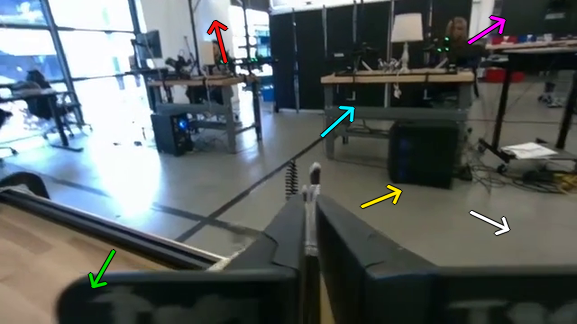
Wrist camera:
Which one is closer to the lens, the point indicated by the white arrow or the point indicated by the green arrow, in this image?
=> The point indicated by the green arrow
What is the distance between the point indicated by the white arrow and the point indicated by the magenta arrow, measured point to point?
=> 8.0 ft
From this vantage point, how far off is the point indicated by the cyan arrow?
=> 9.2 ft
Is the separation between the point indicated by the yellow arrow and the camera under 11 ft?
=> Yes
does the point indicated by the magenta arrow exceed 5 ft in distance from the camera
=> Yes
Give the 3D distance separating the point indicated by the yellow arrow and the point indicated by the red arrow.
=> 12.4 ft
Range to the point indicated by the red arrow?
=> 14.8 ft
